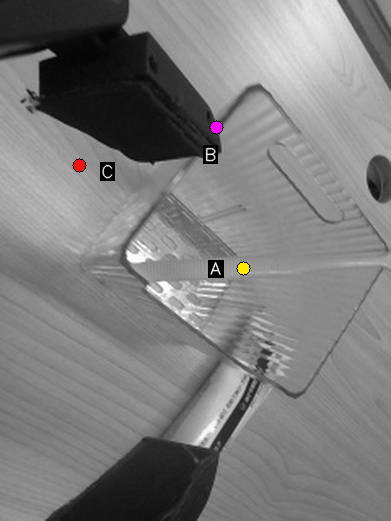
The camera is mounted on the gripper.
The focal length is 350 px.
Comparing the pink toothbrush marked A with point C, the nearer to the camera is the pink toothbrush marked A.
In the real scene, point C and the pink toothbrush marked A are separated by 12.1 centimeters, point to point.
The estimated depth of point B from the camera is 9.6 centimeters.
